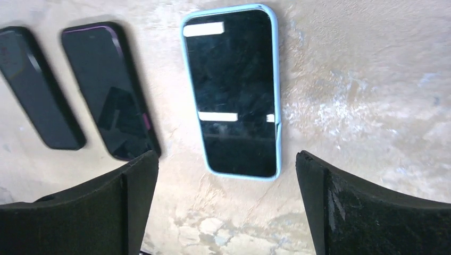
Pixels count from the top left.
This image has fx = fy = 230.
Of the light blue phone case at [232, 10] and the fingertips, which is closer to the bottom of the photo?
the fingertips
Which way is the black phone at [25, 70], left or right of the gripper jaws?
left
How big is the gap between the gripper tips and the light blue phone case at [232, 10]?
10.1 centimeters
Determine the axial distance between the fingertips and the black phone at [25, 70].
13.6 centimeters
